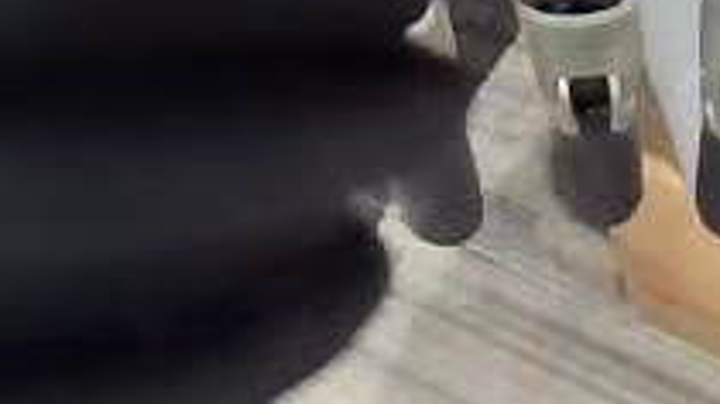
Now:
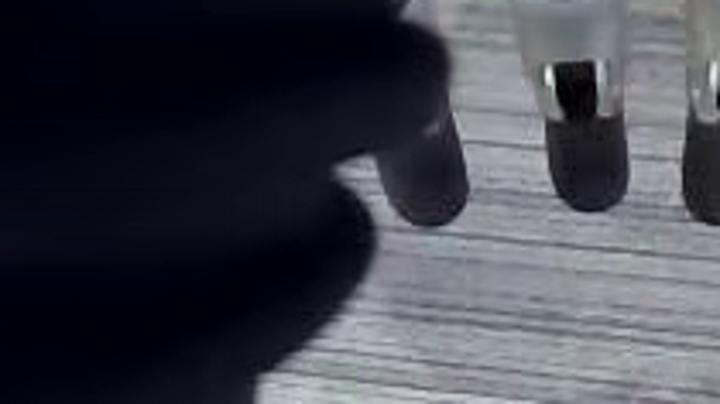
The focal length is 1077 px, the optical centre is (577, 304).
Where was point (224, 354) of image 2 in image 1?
on the gripper
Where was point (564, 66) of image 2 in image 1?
on the gripper
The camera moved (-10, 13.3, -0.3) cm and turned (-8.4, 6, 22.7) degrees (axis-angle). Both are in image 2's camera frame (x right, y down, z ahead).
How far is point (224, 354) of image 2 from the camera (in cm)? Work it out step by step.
Same point in image 1: it moves with the camera, so can't triangulate
Estimated depth ~ 7.3 cm
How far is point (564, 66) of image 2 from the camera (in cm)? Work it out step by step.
Same point in image 1: it moves with the camera, so can't triangulate
Estimated depth ~ 16.9 cm
